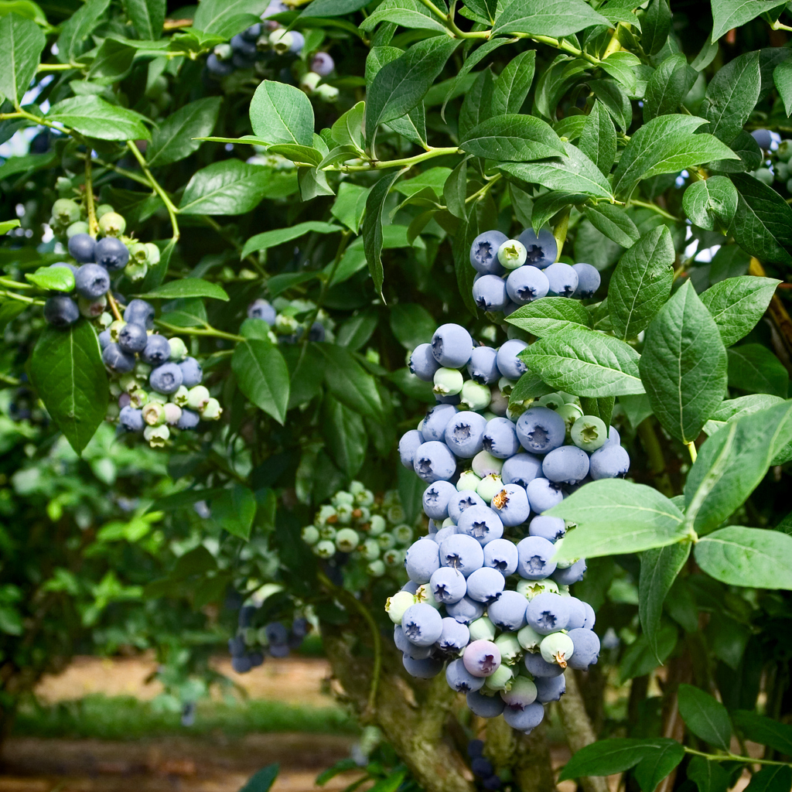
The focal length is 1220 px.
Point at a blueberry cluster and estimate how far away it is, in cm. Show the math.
Position in the image: (524, 271)
Edges: (470, 263), (599, 278)
Size in the image = √((599 − 470)² + (278 − 263)²) = 130 px
Actual size ≈ 4.9 cm
Distance from the camera = focal length × actual size ÷ size in the image = 1220 × 4.9 ÷ 130 = 46.0 cm
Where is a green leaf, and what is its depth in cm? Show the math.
Position in the image: (684, 364)
Edges: (684, 284), (684, 442)
Size in the image = 442 − 284 = 158 px
Actual size ≈ 5.3 cm
Distance from the camera = focal length × actual size ÷ size in the image = 1220 × 5.3 ÷ 158 = 40.9 cm
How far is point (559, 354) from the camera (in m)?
0.420
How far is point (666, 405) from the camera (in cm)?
41.5
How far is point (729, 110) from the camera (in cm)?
50.4
